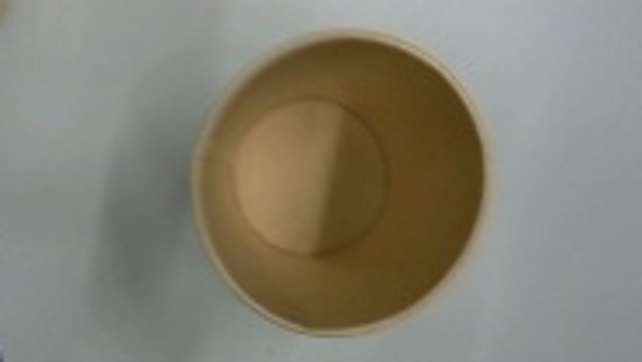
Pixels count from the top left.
Tell me if the surface at (585, 174) is nearer to the camera than 17 centimetres.
=> no
Check whether the distance from the camera to the cup at (343, 181) exceeds 60 centimetres.
=> no
how far the surface at (94, 49) from the surface at (29, 56)
Round it. Spell it out.
=> two centimetres
